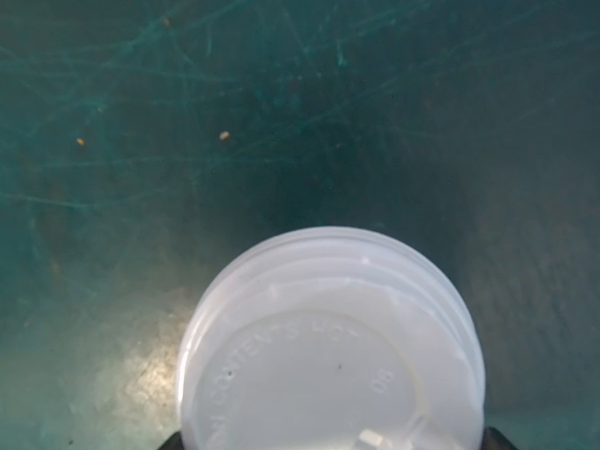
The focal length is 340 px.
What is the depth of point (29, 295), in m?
0.102
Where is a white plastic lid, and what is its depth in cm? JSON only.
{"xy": [331, 374], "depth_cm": 8.3}
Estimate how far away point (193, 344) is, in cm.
8.8
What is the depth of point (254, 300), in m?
0.082
